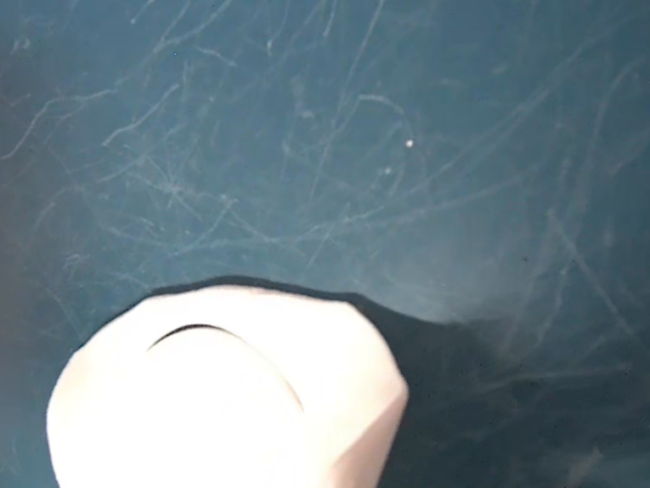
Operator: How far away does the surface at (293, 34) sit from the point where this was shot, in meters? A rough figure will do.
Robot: 0.12 m.
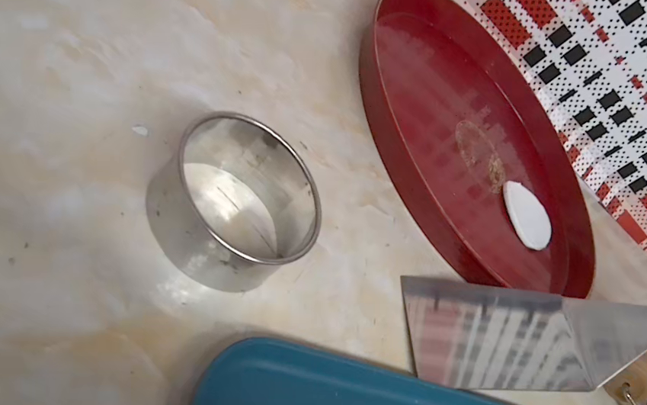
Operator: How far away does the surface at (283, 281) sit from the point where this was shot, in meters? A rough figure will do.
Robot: 0.26 m.
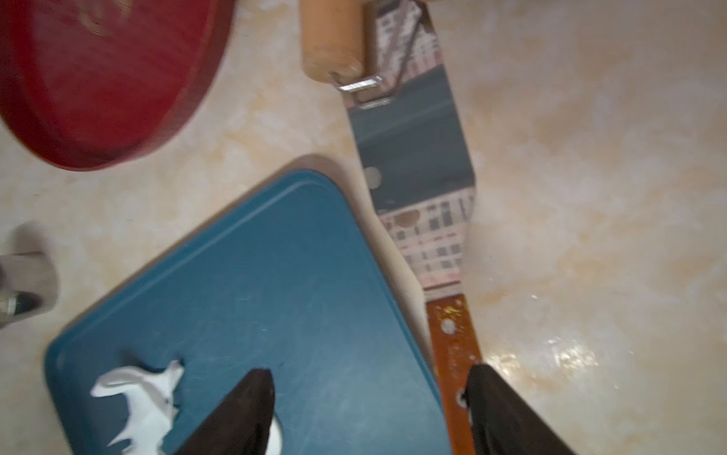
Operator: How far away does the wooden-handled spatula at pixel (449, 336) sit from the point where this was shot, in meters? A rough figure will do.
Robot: 0.15 m.
